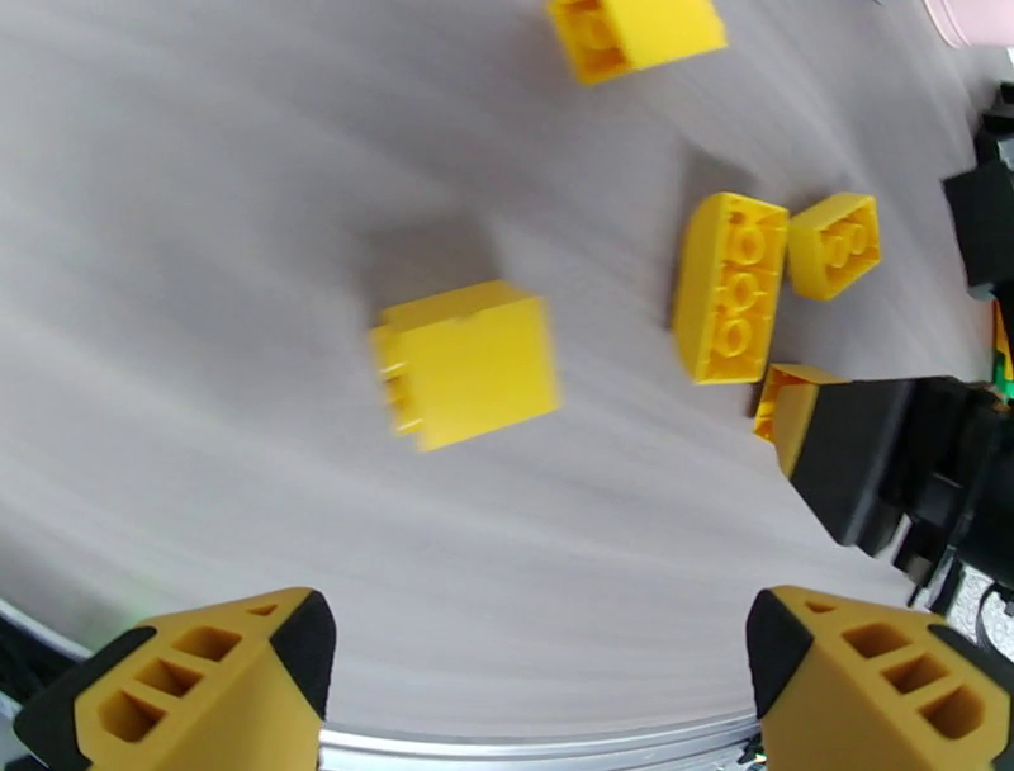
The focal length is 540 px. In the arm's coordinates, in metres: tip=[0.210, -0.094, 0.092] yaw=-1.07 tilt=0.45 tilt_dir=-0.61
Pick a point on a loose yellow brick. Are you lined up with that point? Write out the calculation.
Loose yellow brick: pixel (467, 364)
Spot straight below the gripper: (420, 456)
Offset right in the image ≈ 0.007 m
Offset up in the image ≈ 0.037 m
Image right, in the arm's axes = (cos(yaw), sin(yaw)) = (cos(-1.07), sin(-1.07)) = (0.480, -0.877)
Image up, in the arm's axes = (-sin(yaw), cos(yaw)) = (0.877, 0.480)
Move = offset right · image right + offset up · image up = 0.007 · (0.480, -0.877) + 0.037 · (0.877, 0.480) = (0.036, 0.012) m
Target = tip + move = (0.210, -0.094) + (0.036, 0.012) = (0.246, -0.082) m
Distance to move = √(0.036² + 0.012²) = 0.038 m
Lined up (within 0.02 m)? 0.038 ≥ 0.02, so no
